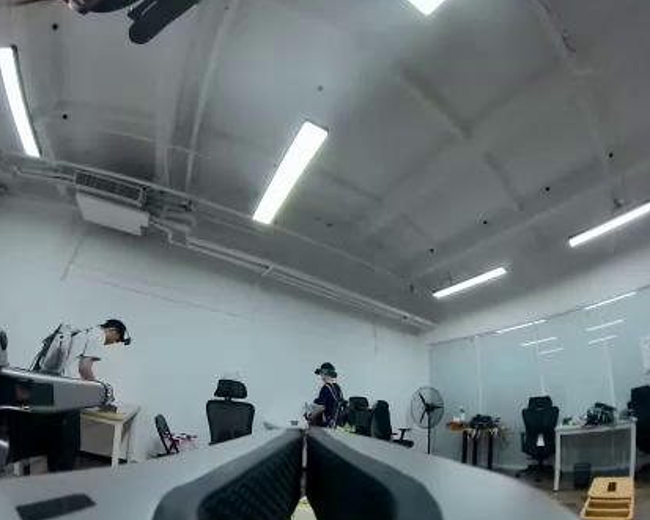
From the lens, the surface at column 345, row 303 is about 4.01 m away.
The distance from the camera to the surface at column 375, row 115 is 2.48 m.
The range from the camera to the surface at column 403, row 427 is 3.72 m.
